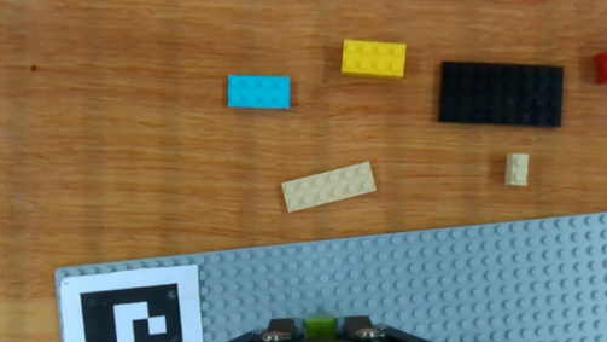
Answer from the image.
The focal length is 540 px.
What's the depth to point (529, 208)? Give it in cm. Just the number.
28.9

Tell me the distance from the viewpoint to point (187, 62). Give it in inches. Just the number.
11.6

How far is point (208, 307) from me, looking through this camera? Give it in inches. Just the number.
11.4

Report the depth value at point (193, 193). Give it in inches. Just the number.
11.6

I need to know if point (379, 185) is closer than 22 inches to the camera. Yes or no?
Yes.

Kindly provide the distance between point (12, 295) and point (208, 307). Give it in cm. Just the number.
10.4

